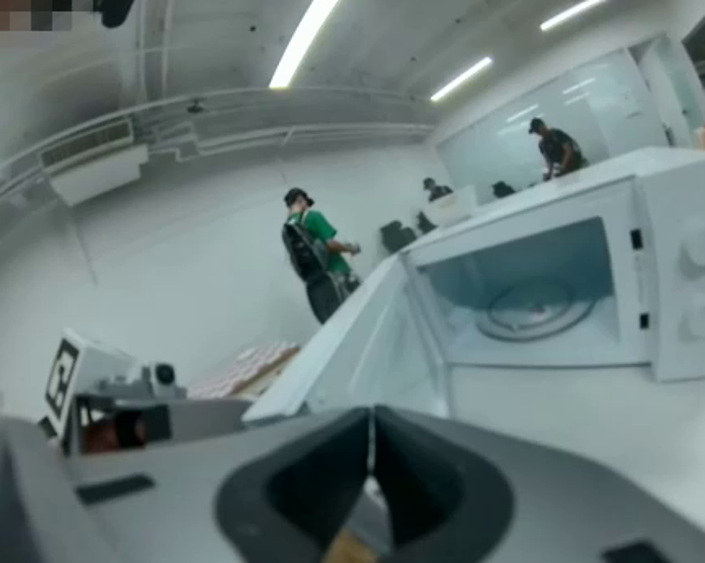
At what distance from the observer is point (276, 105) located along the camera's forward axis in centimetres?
303.4

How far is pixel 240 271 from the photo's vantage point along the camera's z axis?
278.2 cm

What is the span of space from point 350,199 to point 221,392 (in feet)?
10.940

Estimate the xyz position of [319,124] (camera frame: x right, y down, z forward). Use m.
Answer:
(-0.484, -2.161, 3.072)

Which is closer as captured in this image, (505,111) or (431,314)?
(431,314)

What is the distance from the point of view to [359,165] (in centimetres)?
402.1

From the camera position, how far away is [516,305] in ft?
1.453

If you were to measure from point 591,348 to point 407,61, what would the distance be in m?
5.275

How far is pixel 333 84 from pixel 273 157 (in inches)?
70.35

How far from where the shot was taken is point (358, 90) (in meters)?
2.982

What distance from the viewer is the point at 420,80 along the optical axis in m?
4.182

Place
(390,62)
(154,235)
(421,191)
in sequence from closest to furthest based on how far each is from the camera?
(154,235)
(390,62)
(421,191)

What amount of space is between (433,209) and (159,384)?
1.368ft

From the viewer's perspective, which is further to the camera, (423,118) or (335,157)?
(423,118)

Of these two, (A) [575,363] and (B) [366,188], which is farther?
(B) [366,188]

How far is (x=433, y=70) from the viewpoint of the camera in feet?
12.769

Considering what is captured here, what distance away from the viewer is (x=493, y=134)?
4.087 meters

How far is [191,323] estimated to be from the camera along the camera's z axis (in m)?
2.420

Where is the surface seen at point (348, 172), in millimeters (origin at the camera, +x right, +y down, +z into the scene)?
(-81, -1800, 3859)

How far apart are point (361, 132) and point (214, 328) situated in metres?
3.737

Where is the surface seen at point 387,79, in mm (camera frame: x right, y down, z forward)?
(615, -3912, 3940)

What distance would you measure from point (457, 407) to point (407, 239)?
3.069 m

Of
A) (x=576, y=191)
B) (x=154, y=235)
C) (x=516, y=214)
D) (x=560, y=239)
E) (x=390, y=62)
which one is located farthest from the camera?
(x=390, y=62)
